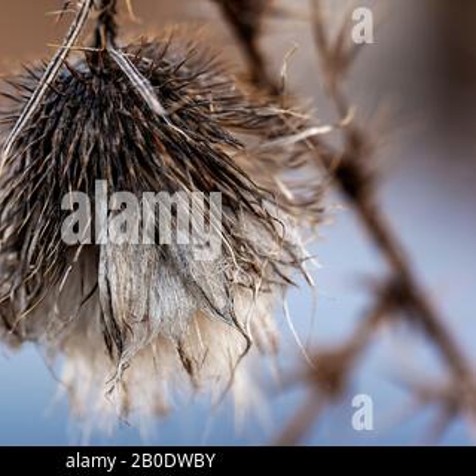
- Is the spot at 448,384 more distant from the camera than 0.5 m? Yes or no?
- No
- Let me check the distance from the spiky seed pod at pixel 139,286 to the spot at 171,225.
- 0.007 m
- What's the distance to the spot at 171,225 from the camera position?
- 0.127 m
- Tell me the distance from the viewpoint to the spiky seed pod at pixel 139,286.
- 0.127 m
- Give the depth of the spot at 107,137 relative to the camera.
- 0.127 m
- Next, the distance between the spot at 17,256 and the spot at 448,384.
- 0.085 m
